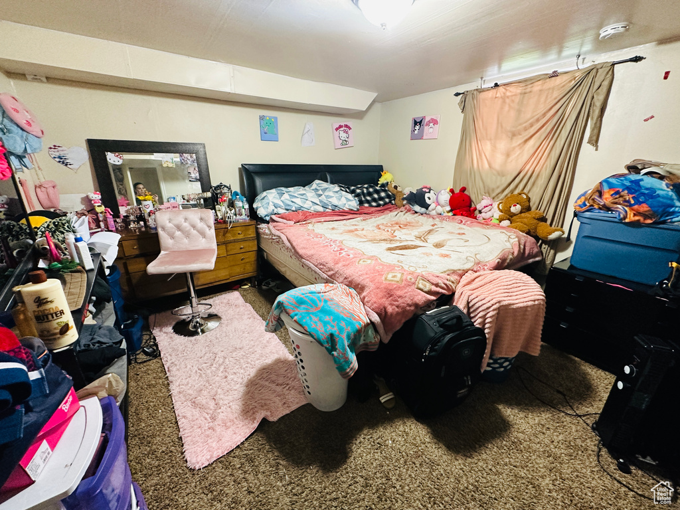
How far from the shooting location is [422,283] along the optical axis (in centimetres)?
154

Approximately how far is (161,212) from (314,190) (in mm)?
1686

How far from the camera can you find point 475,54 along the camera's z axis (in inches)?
91.1

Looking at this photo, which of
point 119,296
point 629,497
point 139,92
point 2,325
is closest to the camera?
point 2,325

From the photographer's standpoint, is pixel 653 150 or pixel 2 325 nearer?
pixel 2 325

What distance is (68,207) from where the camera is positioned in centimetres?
247

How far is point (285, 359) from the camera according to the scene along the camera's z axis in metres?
1.98

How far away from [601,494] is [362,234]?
201 cm

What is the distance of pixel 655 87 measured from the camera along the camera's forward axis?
203 cm

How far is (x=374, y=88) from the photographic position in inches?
134

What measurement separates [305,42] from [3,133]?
94.8 inches

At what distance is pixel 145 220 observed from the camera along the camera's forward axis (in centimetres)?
268

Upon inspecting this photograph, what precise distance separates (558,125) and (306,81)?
2.60 meters

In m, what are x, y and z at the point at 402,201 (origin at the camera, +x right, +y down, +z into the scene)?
(0.89, -0.76, 3.82)

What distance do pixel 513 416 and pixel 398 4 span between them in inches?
93.4

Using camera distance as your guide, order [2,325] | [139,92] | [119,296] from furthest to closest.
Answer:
[139,92], [119,296], [2,325]

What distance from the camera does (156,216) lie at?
2.39m

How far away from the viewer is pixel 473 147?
3131 millimetres

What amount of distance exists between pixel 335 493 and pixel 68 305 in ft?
4.36

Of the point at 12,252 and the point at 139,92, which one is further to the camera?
the point at 139,92

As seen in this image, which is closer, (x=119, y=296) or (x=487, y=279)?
(x=487, y=279)

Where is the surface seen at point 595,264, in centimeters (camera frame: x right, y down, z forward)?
(185, 7, 196)

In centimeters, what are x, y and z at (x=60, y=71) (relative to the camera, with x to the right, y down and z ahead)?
(-217, -142, 210)
